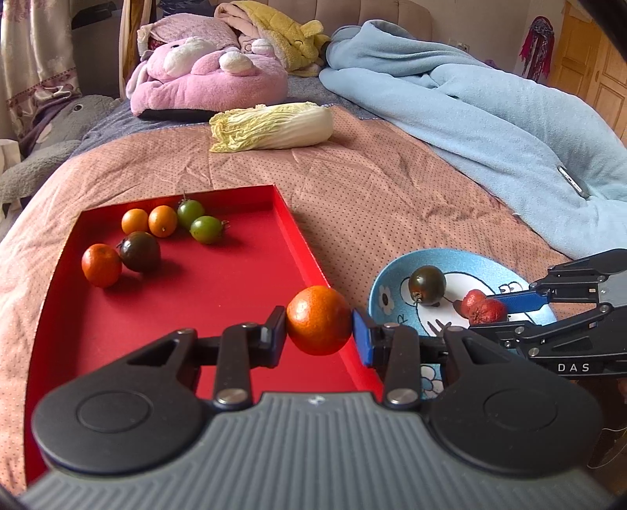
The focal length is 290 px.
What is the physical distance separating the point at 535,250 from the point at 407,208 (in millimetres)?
210

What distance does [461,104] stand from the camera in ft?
1.509

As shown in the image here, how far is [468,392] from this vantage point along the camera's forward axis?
5.5 centimetres

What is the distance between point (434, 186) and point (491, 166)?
0.111m

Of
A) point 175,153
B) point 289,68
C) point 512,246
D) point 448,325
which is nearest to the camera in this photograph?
point 448,325

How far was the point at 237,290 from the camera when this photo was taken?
245mm

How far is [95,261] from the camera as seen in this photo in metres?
0.197

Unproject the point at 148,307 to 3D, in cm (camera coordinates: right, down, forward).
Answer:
(-14.4, 5.6, 21.3)

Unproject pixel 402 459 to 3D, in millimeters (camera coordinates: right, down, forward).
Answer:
(15, 39, 40)

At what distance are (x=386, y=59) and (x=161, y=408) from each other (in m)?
0.902

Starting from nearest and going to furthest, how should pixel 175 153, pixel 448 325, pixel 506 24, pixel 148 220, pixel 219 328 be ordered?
1. pixel 219 328
2. pixel 448 325
3. pixel 148 220
4. pixel 175 153
5. pixel 506 24

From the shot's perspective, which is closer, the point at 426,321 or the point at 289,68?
the point at 426,321

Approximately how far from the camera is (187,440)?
0.142ft

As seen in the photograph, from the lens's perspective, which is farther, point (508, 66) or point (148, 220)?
point (508, 66)

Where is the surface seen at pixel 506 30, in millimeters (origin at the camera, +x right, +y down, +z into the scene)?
(1758, -1971, 1733)

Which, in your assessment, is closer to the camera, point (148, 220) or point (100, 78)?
point (148, 220)

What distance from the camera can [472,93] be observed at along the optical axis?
48.9 centimetres

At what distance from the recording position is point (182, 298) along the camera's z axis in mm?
229

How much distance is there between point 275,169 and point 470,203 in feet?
1.050

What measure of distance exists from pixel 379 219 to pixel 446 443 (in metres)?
0.313

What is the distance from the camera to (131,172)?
0.366 meters

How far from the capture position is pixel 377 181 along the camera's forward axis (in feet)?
1.343

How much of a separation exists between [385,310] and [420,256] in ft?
0.261
